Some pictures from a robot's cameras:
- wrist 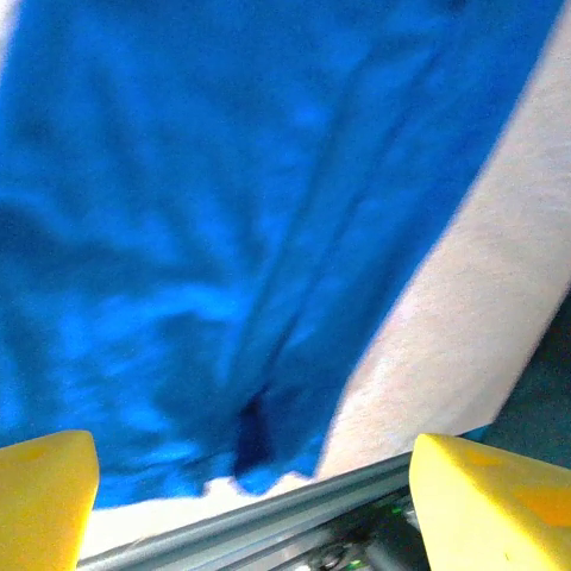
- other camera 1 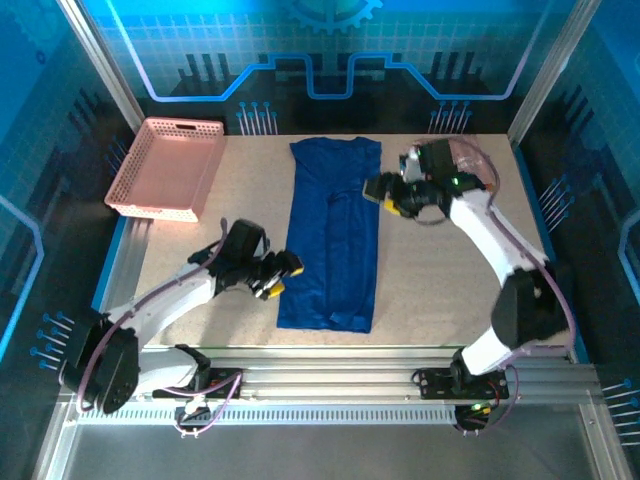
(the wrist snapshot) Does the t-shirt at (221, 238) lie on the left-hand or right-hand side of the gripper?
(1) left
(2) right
1
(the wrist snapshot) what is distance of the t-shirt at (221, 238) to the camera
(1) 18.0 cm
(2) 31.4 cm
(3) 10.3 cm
1
